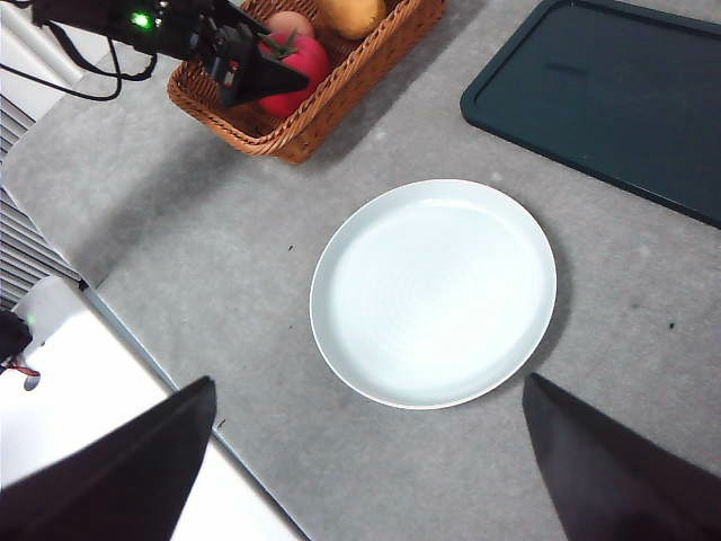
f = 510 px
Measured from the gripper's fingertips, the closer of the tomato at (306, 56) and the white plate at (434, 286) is the white plate.
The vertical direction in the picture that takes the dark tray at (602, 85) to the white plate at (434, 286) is down.
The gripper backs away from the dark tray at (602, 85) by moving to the left.
